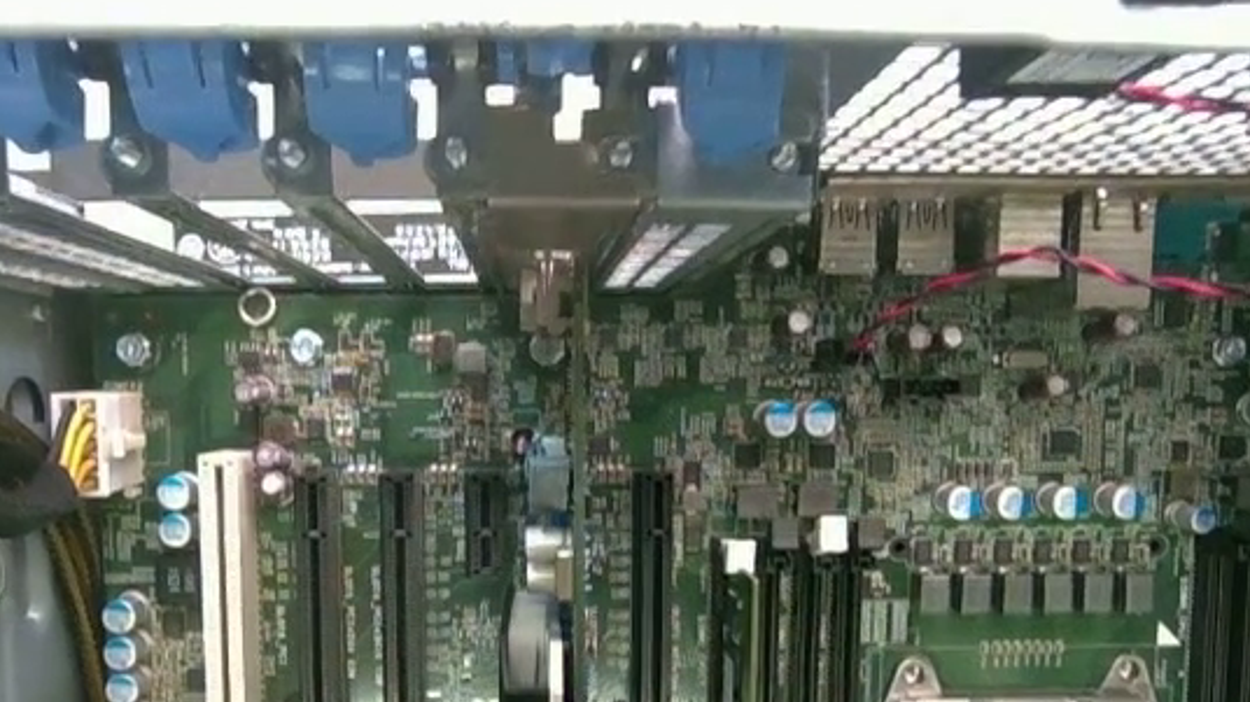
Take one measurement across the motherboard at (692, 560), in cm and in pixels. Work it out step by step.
Physical size ≈ 27.6 cm
Edges: (105, 541), (1200, 577)
Apparent size = sqrt((1200 - 105)^2 + (577 - 541)^2) = 1096 px
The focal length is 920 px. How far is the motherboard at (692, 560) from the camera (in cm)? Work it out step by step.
Depth = focal length * physical size / apparent size = 920 * 27.6 / 1096 = 23.2 cm
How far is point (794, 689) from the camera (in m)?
0.230
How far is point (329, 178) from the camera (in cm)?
11.5
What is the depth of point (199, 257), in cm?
17.3
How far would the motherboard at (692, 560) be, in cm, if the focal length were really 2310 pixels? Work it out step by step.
Depth = focal length * physical size / apparent size = 2310 * 27.6 / 1096 = 58.2 cm
